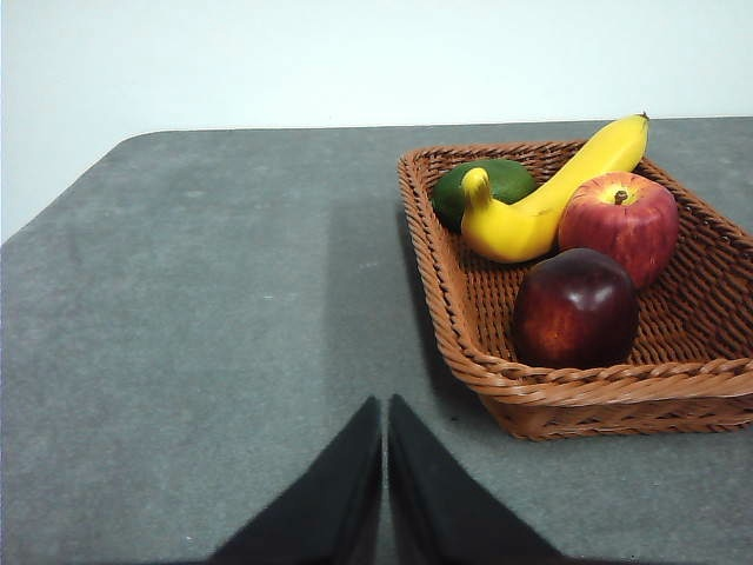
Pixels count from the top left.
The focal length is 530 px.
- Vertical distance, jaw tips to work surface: 4.6 in
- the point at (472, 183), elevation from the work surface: 3.5 in
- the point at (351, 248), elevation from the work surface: 0.0 in
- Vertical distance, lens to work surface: 8.2 in
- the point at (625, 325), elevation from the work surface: 1.8 in
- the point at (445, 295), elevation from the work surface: 2.4 in
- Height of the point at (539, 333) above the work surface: 1.4 in
